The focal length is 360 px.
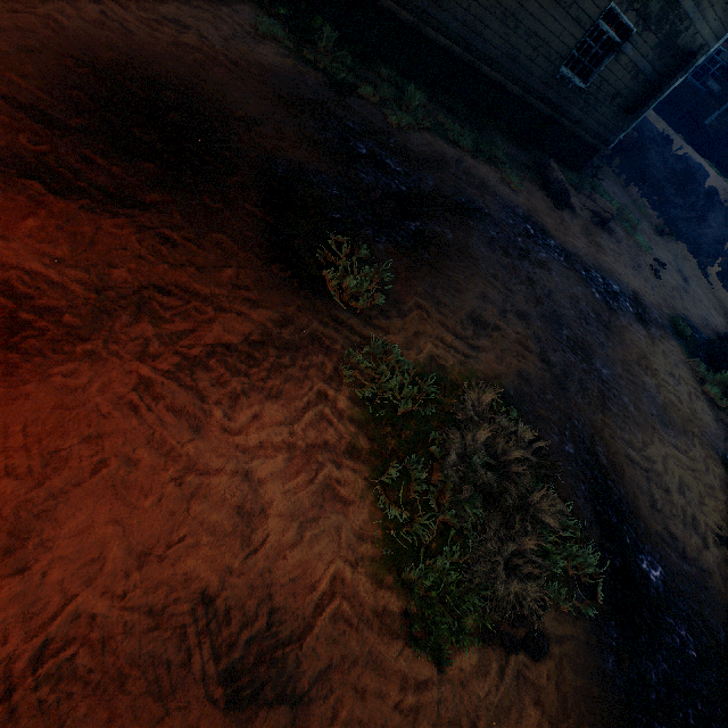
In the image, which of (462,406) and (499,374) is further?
(499,374)

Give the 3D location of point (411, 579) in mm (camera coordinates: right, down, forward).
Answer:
(352, 1607, 2713)

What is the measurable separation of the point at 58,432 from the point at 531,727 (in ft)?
12.1

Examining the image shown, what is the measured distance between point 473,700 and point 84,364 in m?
3.46

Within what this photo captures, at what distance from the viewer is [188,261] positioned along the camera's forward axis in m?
3.20

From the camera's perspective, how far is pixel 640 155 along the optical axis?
17125mm

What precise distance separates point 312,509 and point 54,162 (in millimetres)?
3539

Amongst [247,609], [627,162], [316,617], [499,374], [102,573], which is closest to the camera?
[102,573]

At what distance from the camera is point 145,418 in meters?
2.40

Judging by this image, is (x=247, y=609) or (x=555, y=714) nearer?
(x=247, y=609)

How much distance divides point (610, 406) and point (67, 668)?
20.7 ft

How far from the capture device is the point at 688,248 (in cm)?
1530

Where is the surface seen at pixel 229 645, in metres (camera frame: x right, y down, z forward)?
(-0.75, 1.57, 2.03)

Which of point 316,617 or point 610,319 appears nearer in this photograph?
point 316,617

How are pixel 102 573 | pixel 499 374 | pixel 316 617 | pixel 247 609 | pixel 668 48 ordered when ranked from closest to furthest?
pixel 102 573 → pixel 247 609 → pixel 316 617 → pixel 499 374 → pixel 668 48

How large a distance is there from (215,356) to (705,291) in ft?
60.0

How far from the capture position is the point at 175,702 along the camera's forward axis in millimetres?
1827

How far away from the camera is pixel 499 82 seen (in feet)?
32.3

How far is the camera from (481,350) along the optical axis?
464 centimetres

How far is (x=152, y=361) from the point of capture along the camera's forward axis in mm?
2619

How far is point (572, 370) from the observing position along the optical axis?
552cm

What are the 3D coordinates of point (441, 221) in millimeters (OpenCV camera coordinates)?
(1286, -2356, 6008)

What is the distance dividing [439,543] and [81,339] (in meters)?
3.04
